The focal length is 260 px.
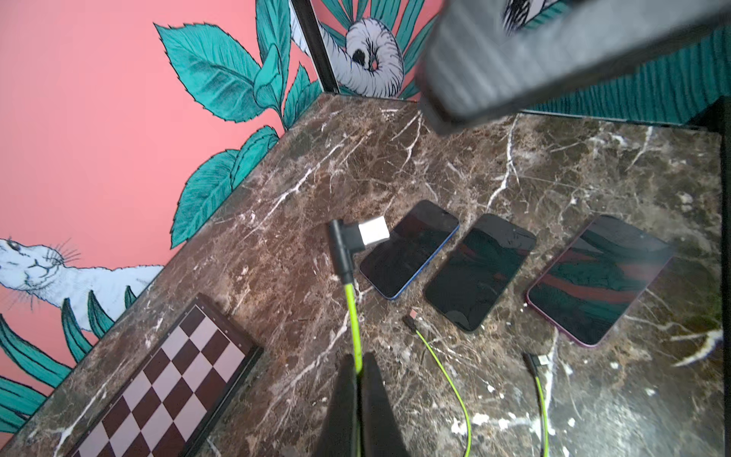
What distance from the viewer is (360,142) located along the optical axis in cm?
53.5

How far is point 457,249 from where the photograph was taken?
1.125ft

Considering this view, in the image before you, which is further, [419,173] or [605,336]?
[419,173]

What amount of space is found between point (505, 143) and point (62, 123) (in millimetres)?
674

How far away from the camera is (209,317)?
366 mm

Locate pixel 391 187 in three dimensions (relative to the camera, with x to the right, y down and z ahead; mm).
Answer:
(56, -56, 445)

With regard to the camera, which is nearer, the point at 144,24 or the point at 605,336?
the point at 605,336

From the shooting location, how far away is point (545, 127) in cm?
42.1

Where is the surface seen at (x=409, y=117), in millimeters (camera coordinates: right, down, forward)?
(104, -203, 536)

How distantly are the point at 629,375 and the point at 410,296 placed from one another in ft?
0.697

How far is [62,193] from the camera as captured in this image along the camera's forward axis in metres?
0.387

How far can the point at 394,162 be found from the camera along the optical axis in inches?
18.72

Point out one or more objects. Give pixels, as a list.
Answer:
- angled black plug [358,237]
- yellow-green earphone cord [353,313]

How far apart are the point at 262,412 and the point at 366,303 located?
172 millimetres

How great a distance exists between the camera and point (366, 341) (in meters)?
0.318

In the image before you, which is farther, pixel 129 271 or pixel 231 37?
pixel 231 37

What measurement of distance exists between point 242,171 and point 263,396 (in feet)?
1.513

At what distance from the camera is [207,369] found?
0.324 meters
